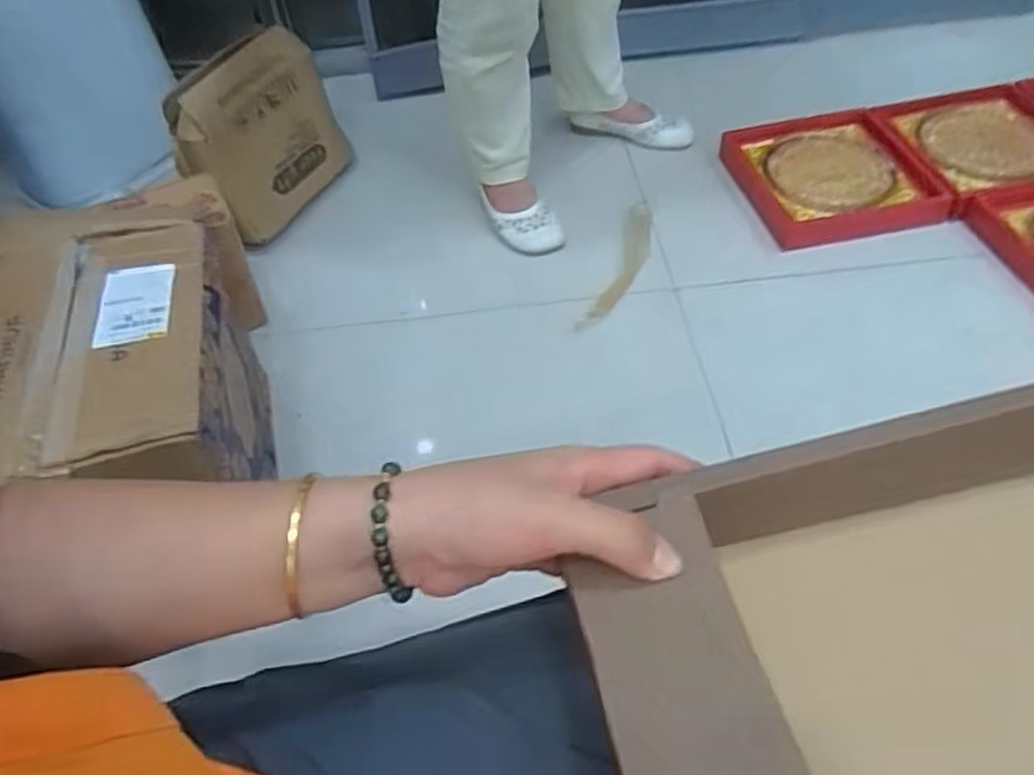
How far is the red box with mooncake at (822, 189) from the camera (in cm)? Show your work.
Edge pixels: (722, 136), (952, 213)
Actual size: about 43.8 cm
Size in the image = sqrt((952 - 722)^2 + (213 - 136)^2) = 243 px
Focal length: about 760 px
Distance = focal length * actual size / size in the image = 760 * 43.8 / 243 = 137.0 cm
